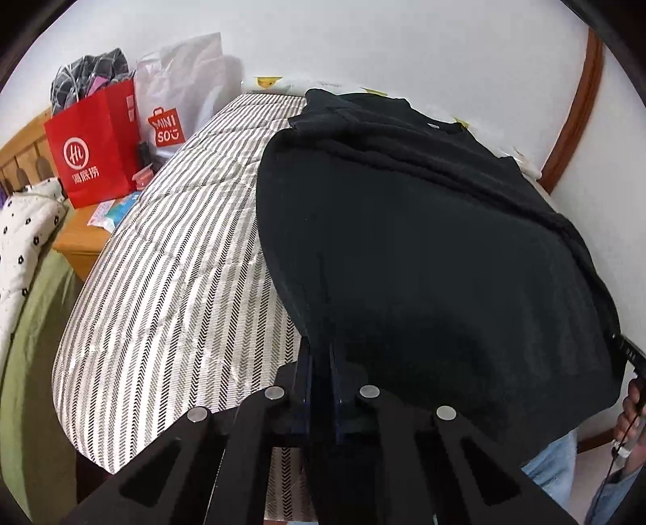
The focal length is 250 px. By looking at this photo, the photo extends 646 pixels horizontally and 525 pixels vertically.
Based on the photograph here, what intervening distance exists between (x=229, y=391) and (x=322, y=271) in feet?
0.274

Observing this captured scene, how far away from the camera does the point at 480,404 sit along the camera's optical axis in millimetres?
107

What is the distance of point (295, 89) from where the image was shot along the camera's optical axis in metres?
0.407

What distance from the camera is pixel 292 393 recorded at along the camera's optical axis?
7.9 cm

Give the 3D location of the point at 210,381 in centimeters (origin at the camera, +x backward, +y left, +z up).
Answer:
(-10.4, 5.2, -4.8)

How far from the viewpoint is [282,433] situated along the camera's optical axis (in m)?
0.064

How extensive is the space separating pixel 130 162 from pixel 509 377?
2.219 feet

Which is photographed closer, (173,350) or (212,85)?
(173,350)

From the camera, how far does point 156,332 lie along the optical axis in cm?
11.3

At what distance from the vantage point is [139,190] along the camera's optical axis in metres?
0.413

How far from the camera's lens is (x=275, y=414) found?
0.230ft

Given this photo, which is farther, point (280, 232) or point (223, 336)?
point (280, 232)

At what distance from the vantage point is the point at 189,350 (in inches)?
4.36

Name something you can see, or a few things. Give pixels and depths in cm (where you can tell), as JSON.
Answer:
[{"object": "white spotted quilt", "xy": [24, 238]}, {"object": "striped mattress", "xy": [169, 263], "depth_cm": 14.0}, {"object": "wooden bedside table", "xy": [80, 242]}]

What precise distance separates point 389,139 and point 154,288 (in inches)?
10.21

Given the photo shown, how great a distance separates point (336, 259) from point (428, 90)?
58.9 cm

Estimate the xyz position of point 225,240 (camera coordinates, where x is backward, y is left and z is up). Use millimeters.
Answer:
(-157, 64, 27)

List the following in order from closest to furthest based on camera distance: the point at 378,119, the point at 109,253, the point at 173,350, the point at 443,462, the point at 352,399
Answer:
1. the point at 443,462
2. the point at 352,399
3. the point at 173,350
4. the point at 109,253
5. the point at 378,119
